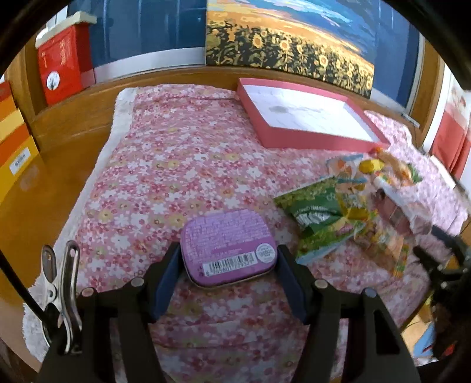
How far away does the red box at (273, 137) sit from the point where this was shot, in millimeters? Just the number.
195
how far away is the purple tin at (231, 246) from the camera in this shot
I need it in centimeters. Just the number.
9.9
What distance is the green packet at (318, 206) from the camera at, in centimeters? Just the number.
12.6
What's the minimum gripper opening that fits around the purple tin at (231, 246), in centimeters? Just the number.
5.3
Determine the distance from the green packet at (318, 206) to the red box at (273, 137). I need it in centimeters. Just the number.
10.5
